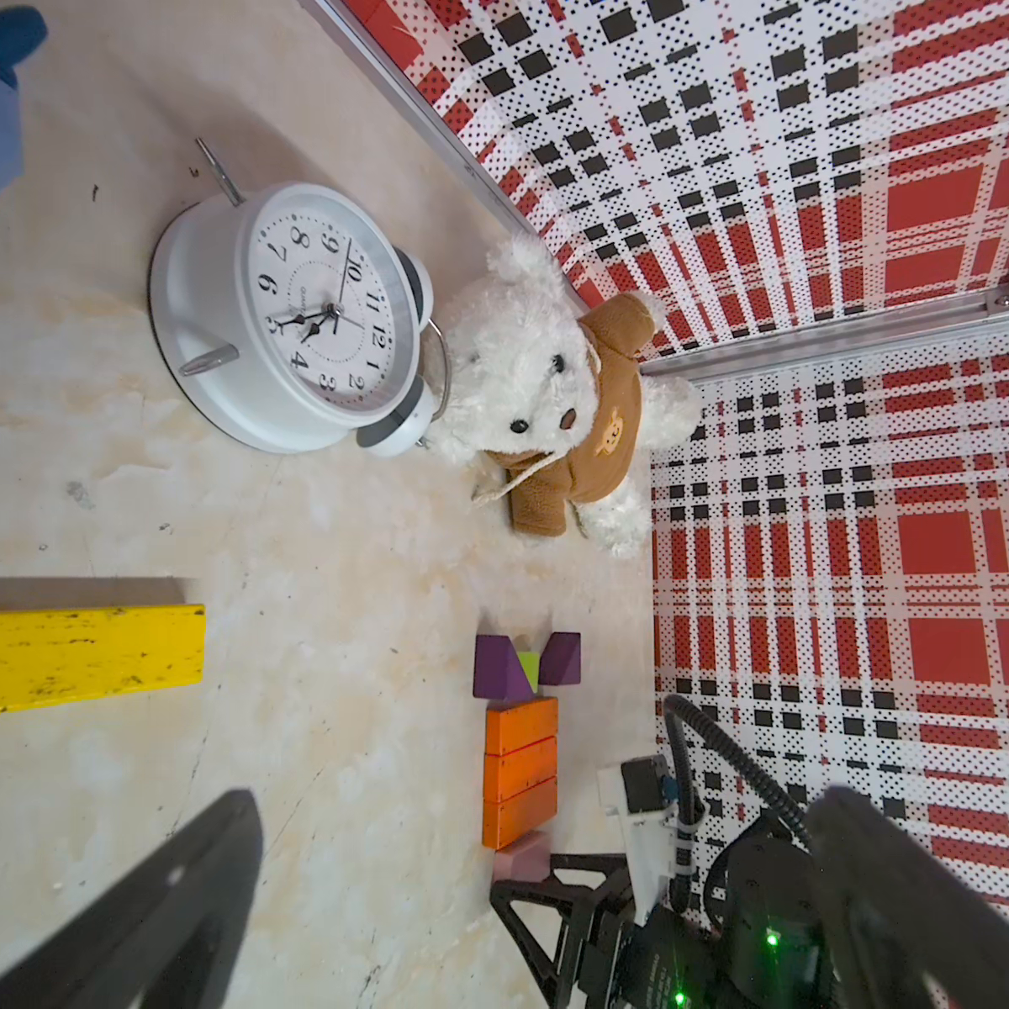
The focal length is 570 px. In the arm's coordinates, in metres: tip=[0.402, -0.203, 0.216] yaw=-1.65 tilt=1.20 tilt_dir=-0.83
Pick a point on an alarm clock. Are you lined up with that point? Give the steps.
Alarm clock: at (287, 296)
Where the gripper would land if lowered straight down: (17, 753)
Error right in the picture ≈ 0.041 m
Error up in the picture ≈ 0.171 m
Picture right, in the arm's axes = (cos(yaw), sin(yaw)) = (cos(-1.65), sin(-1.65)) = (-0.079, -0.997)
Picture up, in the arm's axes = (-sin(yaw), cos(yaw)) = (0.997, -0.079)
Move = error right × picture right + error up × picture up = 0.041 × (-0.079, -0.997) + 0.171 × (0.997, -0.079) = (0.167, -0.054) m
Target = tip + move = (0.402, -0.203) + (0.167, -0.054) = (0.569, -0.257) m
Length of the move = √(0.167² + (-0.054)²) = 0.176 m
Lined up (within 0.02 m)? 0.176 ≥ 0.02, so no
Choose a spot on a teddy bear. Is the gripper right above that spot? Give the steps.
Teddy bear: at (551, 397)
Where the gripper would land if lowered straight down: (17, 753)
Error right in the picture ≈ 0.202 m
Error up in the picture ≈ 0.183 m
Picture right, in the arm's axes = (cos(yaw), sin(yaw)) = (cos(-1.65), sin(-1.65)) = (-0.079, -0.997)
Picture up, in the arm's axes = (-sin(yaw), cos(yaw)) = (0.997, -0.079)
Move = error right × picture right + error up × picture up = 0.202 × (-0.079, -0.997) + 0.183 × (0.997, -0.079) = (0.166, -0.216) m
Target = tip + move = (0.402, -0.203) + (0.166, -0.216) = (0.568, -0.419) m
Length of the move = √(0.166² + (-0.216)²) = 0.272 m
Lined up (within 0.02 m)? 0.272 ≥ 0.02, so no
